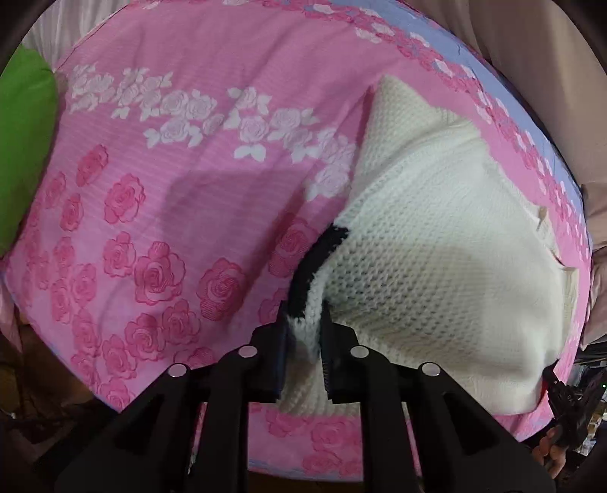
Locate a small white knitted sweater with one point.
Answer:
[436,243]

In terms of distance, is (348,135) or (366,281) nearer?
(366,281)

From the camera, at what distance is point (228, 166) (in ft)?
0.47

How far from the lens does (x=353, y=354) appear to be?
0.07 m

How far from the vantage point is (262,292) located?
139mm

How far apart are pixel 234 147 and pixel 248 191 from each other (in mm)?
35

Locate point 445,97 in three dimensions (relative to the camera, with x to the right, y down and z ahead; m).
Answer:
(0.176, -0.185, 0.204)

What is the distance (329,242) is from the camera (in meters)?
0.11

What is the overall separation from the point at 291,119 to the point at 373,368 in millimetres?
165

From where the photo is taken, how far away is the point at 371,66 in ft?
0.60

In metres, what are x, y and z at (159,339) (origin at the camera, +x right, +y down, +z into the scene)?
(-0.093, 0.059, 0.122)

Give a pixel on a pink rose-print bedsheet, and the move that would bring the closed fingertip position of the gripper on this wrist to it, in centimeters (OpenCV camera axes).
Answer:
(171,190), offset (-8.8, -7.3, 0.6)

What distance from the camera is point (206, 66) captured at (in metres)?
0.15

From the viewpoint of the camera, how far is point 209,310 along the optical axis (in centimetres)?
13.1

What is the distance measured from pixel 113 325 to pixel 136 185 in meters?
0.10

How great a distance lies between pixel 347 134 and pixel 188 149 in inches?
4.67

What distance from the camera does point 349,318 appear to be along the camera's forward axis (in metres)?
0.12

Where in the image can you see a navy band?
[315, 262]

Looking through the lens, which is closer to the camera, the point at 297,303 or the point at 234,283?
the point at 297,303

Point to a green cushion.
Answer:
[23,152]
